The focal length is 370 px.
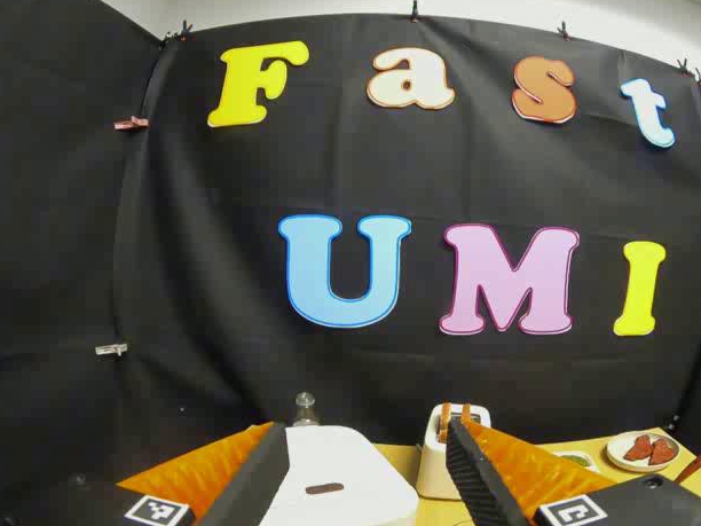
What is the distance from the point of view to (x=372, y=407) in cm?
89.9

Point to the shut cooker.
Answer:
(336, 510)

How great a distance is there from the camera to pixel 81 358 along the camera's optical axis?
30.39 inches

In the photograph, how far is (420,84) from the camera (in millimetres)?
889

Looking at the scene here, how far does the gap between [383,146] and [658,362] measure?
1.033 meters

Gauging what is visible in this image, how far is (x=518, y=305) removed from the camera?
0.831m

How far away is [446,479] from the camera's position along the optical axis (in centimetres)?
54.5

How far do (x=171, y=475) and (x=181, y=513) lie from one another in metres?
0.027

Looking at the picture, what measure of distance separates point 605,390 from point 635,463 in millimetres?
279

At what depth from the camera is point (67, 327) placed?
0.737 metres

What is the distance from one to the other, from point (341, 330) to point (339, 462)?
41.8 centimetres

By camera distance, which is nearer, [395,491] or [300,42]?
[395,491]

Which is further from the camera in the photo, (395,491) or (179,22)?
(179,22)

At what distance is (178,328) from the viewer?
93.1 centimetres

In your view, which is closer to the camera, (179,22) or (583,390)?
(583,390)

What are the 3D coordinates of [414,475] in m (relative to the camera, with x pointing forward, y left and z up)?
(0.685, -0.137, -0.540)

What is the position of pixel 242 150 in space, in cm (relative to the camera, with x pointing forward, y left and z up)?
(93.0, 29.9, 34.8)

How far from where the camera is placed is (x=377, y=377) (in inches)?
35.19
